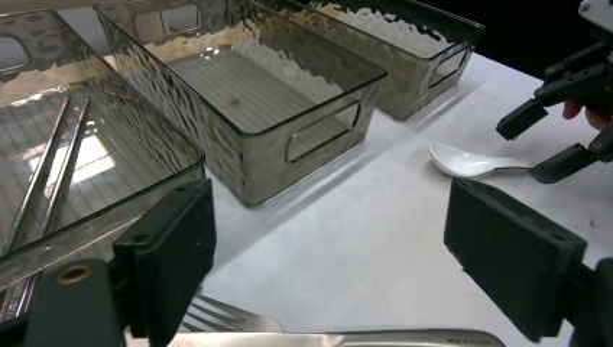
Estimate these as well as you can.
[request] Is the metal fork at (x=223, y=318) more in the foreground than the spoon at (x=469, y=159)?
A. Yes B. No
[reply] A
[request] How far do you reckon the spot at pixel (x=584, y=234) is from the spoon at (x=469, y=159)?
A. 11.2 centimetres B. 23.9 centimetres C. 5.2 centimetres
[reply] A
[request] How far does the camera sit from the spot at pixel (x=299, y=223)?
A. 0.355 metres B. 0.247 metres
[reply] B
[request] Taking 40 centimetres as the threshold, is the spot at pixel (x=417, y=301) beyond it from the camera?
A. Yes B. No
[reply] B
